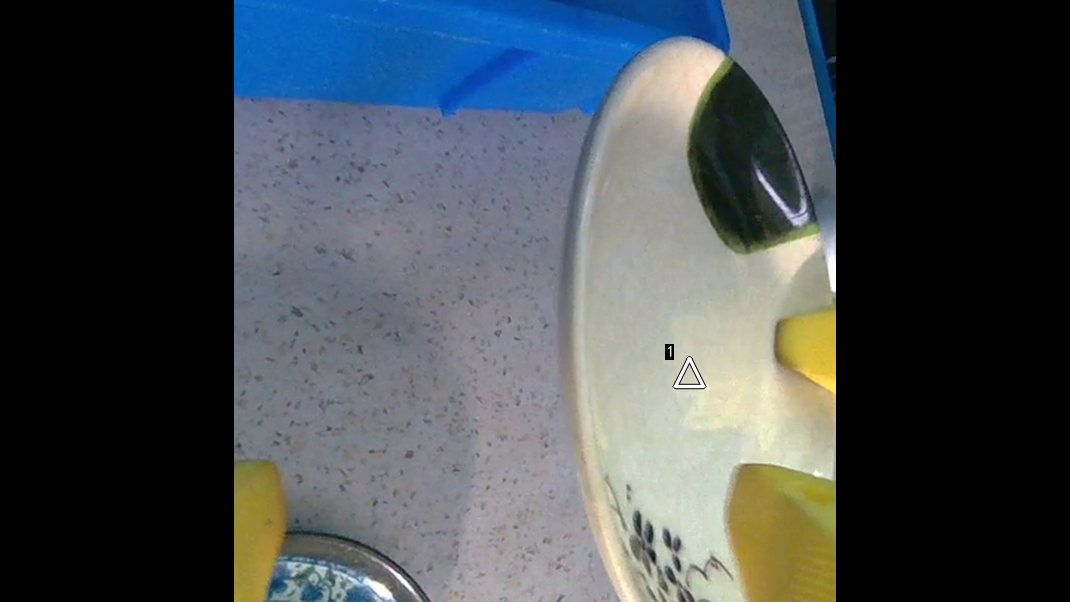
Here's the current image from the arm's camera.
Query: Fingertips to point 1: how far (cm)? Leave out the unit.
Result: 9.3
